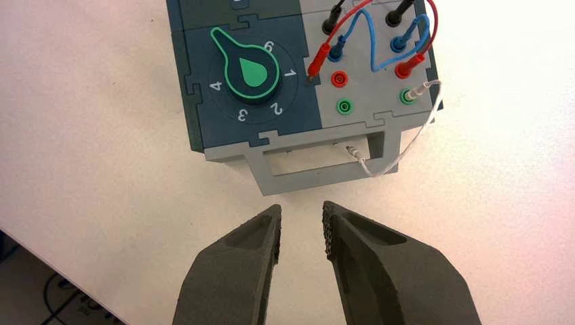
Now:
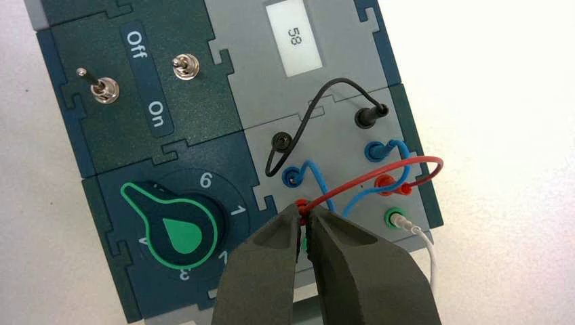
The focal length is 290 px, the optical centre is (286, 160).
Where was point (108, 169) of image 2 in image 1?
[193, 27]
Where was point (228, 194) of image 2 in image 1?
[284, 59]
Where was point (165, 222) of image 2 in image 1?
[240, 60]
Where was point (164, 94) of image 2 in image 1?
out of view
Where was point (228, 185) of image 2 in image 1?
[285, 53]
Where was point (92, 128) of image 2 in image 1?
out of view
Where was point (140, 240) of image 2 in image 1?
[211, 85]
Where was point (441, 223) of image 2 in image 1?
[442, 107]
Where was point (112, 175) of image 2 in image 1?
[196, 32]
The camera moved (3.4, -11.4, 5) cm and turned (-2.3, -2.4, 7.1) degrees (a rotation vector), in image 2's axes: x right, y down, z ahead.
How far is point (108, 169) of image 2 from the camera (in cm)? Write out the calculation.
In image 1: (193, 27)
Lens distortion: small
Corrected for the turn = (193, 27) rotated by (2.3, 2.4, -7.1) degrees = (188, 27)
Disparity in y = 27 - 169 = -142 px
Pixels from centre = 27 - 160 = -133 px
Depth = (focal length * move down - pixels from centre * move ahead) / disparity = (290 * (-11.4) - (-133) * 5) / (-142) = (-3306 - (-665)) / (-142) = -2641 / (-142) = 18.6 cm
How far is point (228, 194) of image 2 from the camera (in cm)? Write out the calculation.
In image 1: (284, 59)
Lens distortion: small
Corrected for the turn = (284, 59) rotated by (2.3, 2.4, -7.1) degrees = (283, 46)
Disparity in y = 46 - 194 = -148 px
Pixels from centre = 46 - 160 = -114 px
Depth = (focal length * move down - pixels from centre * move ahead) / disparity = (290 * (-11.4) - (-114) * 5) / (-148) = (-3306 - (-570)) / (-148) = -2736 / (-148) = 18.5 cm
